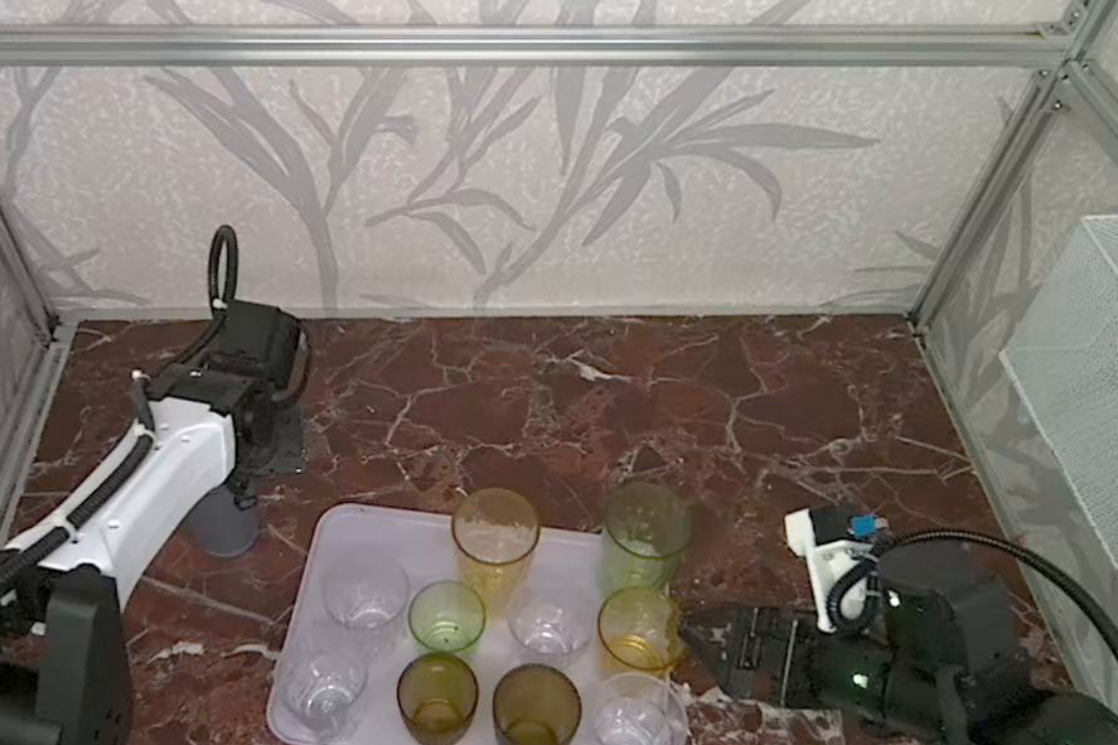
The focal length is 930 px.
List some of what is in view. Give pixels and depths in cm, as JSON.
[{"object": "clear cup", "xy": [555, 627], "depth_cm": 94.6}, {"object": "clear cup behind blue", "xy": [324, 692], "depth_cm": 90.8}, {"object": "clear faceted cup", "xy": [359, 604], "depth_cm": 95.8}]
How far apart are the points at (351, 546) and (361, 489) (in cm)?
7.4
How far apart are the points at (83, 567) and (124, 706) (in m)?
0.08
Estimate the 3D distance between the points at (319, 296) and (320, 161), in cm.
21.8
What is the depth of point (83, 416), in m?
1.14
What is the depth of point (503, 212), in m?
1.17
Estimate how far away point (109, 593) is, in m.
0.49
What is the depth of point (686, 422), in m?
1.13
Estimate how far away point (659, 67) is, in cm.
102.1
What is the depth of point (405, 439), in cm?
111.6
